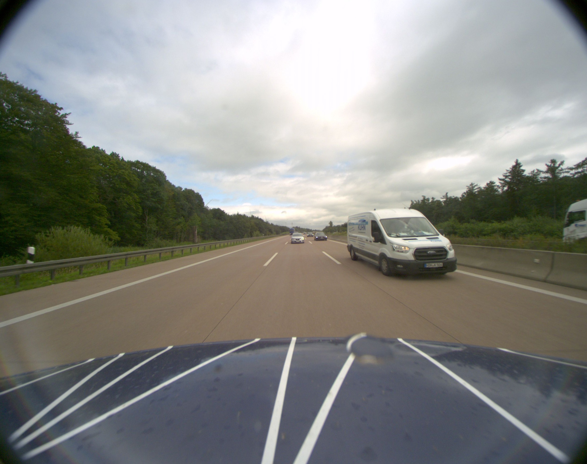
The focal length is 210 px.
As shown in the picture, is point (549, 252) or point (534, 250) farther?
point (549, 252)

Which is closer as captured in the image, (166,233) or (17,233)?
(17,233)

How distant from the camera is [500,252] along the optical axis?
6961 mm

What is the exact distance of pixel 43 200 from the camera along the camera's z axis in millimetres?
25315

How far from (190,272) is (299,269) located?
4.94 meters

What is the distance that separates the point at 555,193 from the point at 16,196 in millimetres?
123494

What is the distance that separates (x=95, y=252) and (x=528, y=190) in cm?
11400

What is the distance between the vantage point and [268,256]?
47.7 feet

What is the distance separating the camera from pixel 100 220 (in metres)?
27.2

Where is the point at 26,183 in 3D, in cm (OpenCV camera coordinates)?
(-2927, -555, 2249)

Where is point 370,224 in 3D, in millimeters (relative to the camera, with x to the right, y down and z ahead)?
(4195, -522, 11445)

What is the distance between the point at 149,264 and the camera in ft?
40.1

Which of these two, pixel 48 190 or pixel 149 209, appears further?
pixel 149 209

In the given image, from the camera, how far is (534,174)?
76.2 metres

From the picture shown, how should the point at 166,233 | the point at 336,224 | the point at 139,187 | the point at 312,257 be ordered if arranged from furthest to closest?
the point at 166,233
the point at 139,187
the point at 336,224
the point at 312,257

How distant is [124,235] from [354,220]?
69414 mm

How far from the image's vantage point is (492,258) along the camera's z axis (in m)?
7.15

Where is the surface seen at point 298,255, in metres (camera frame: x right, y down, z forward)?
(0.30, 1.48, 14.64)

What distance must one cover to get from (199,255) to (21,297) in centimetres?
1003

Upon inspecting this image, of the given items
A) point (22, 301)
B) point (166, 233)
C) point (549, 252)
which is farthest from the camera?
point (166, 233)

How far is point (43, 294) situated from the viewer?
6348 mm

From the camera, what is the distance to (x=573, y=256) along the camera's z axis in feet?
19.2

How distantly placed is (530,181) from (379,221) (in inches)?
4200
